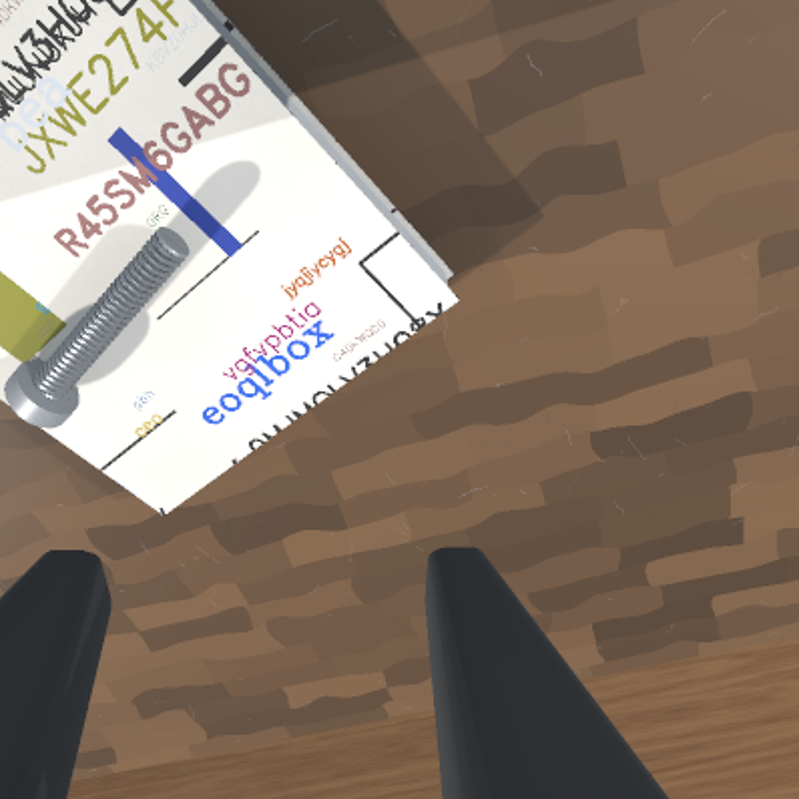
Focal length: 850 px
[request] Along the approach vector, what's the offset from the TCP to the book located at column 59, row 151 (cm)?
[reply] roughly 13.2cm
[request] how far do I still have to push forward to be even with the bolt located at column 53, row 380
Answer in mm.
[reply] roughly 118mm
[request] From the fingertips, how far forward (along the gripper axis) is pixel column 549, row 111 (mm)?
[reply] roughly 148mm
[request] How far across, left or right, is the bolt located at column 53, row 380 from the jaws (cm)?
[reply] left: 6.9cm
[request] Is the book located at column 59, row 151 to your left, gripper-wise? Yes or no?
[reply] yes
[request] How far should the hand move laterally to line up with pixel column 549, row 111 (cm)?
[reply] right: 6.2cm
